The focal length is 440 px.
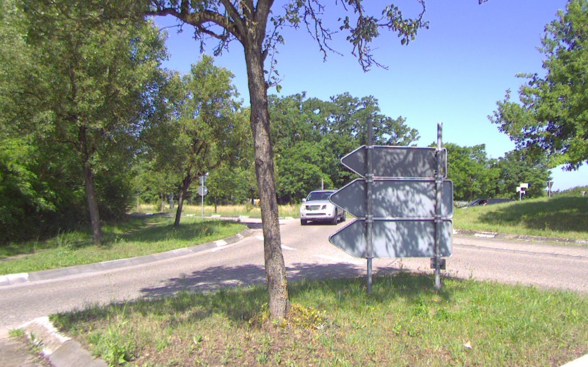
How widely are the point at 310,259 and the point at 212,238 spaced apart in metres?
4.78

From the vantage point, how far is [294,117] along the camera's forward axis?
6750 centimetres

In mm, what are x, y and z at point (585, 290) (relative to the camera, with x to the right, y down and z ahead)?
(3898, 1391, 6051)

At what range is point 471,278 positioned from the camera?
22.7 feet

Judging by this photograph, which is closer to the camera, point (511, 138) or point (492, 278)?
point (492, 278)

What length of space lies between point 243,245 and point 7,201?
8329mm

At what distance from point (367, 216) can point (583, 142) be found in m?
10.5

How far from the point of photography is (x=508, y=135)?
16.7 meters

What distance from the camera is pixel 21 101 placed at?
34.0ft

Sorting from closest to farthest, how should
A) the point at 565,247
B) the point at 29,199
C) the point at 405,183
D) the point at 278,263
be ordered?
the point at 405,183, the point at 278,263, the point at 565,247, the point at 29,199

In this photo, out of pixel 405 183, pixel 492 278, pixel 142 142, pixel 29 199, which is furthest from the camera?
pixel 29 199

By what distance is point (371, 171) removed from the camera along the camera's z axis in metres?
5.88

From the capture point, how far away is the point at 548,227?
15.3 metres

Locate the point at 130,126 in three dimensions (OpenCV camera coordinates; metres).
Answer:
(-4.83, -1.60, 12.66)

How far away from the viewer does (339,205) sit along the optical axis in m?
5.70

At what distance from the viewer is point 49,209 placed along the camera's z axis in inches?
674

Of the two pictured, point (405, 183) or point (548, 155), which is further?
point (548, 155)

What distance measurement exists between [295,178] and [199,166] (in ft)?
171

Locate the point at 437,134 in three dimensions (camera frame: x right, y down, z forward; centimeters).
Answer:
(191, -63, 594)

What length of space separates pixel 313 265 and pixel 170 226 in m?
10.3

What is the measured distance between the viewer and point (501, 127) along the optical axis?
53.9 feet

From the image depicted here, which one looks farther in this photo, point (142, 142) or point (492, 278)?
point (142, 142)

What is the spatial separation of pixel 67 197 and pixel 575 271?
16.3 meters
